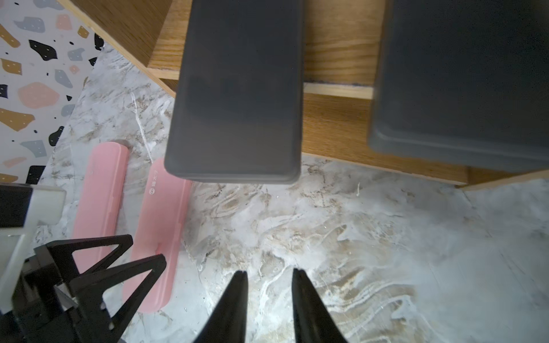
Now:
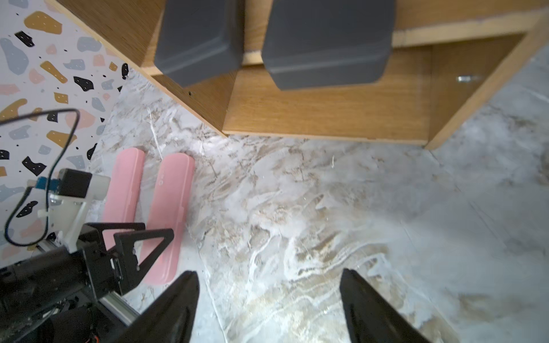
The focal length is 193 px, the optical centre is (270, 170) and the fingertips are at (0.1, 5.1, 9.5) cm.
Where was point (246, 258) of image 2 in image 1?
[256, 288]
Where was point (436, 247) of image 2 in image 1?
[464, 293]
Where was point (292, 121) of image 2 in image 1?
[316, 139]
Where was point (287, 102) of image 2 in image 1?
[311, 115]
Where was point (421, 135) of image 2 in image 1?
[460, 176]
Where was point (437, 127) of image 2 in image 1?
[480, 174]
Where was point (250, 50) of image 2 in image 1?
[319, 80]
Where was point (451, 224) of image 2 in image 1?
[480, 272]
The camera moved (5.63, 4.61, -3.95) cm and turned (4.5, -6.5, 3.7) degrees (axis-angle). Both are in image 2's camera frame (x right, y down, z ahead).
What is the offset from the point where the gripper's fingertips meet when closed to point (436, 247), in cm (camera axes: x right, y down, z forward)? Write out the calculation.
In image 1: (464, 293)
Lens distortion: small
With the camera's turn undone = (464, 293) rotated by (-4.5, 6.5, -3.7) degrees = (538, 319)
Parallax in x = 538 - 436 = 102 px
Pixels from centre = 538 - 270 = 268 px
Depth = (focal length * move right - pixels from centre * move ahead) / parallax = (193 * 5.63 - 268 * (-3.95)) / 102 = (1086.59 - (-1058.6)) / 102 = 2145.19 / 102 = 21.0 cm
Right of the camera ~ 18.1 cm
Down from the camera ~ 7.8 cm
Offset = (right, down, depth) - fingertips = (18.1, 7.8, 21.0) - (0.1, 5.1, 9.5) = (18.0, 2.7, 11.5) cm
If I closed now, would that point be between the fingertips? no
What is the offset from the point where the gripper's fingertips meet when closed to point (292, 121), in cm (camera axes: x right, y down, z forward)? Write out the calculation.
In image 1: (316, 139)
Lens distortion: small
With the camera's turn undone = (316, 139) rotated by (-4.5, 6.5, -3.7) degrees = (338, 150)
Parallax in x = 338 - 292 = 46 px
Pixels from centre = 338 - 270 = 68 px
Depth = (focal length * move right - pixels from centre * move ahead) / parallax = (193 * 5.63 - 68 * (-3.95)) / 46 = (1086.59 - (-268.6)) / 46 = 1355.19 / 46 = 29.5 cm
Right of the camera ~ 3.4 cm
Down from the camera ~ -7.0 cm
Offset = (right, down, depth) - fingertips = (3.4, -7.0, 29.5) - (0.1, 5.1, 9.5) = (3.3, -12.1, 20.0) cm
If I closed now, would that point be between the fingertips? no
